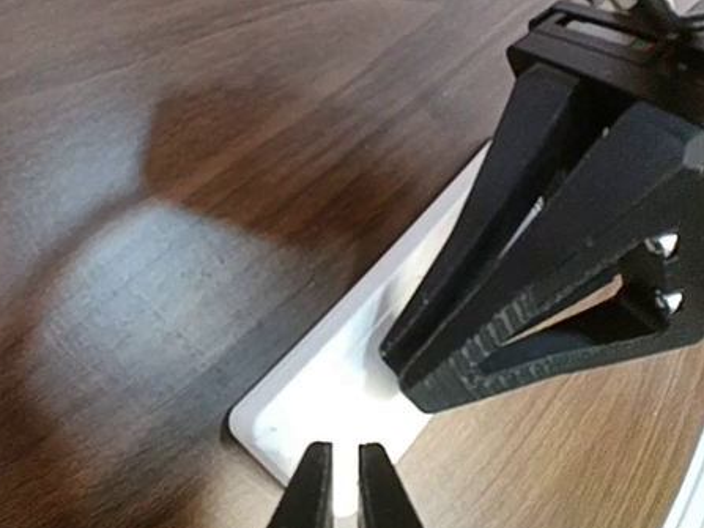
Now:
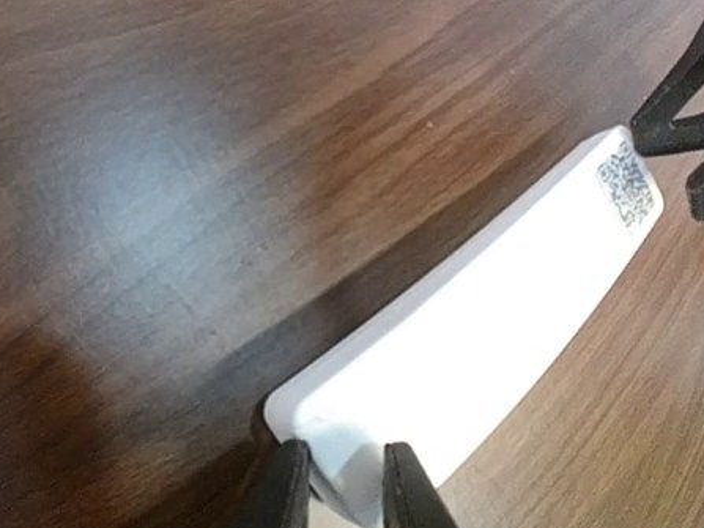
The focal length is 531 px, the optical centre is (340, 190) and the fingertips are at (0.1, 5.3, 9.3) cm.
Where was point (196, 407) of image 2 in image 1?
[166, 401]
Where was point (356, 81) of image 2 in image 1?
[299, 111]
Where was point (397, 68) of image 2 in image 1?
[336, 97]
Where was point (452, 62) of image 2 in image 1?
[388, 88]
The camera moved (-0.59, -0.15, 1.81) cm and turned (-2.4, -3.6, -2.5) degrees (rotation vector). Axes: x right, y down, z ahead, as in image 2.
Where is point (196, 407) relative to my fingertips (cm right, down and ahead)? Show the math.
Same point in image 1: (166, 401)
Lens distortion: too large to triangulate
Depth by eye ≈ 10.3 cm
Right of the camera ≈ -3.1 cm
Down from the camera ≈ 4.6 cm
From the fingertips = (right, down, depth) - fingertips = (-3.1, 4.6, 10.3) - (0.1, 5.3, 9.3) = (-3.2, -0.7, 1.0) cm
Between the fingers? maybe
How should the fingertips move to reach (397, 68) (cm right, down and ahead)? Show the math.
Same point in image 1: (336, 97)
Lens distortion: too large to triangulate
Depth by eye ≈ 14.9 cm
Right of the camera = (x - centre x) × depth / focal length = (397 - 340) × 14.9 / 531 = 1.6 cm
Down from the camera = (y - centre y) × depth / focal length = (68 - 190) × 14.9 / 531 = -3.4 cm
From the fingertips = (right, down, depth) - fingertips = (1.6, -3.4, 14.9) - (0.1, 5.3, 9.3) = (1.5, -8.7, 5.6) cm
Between the fingers? no
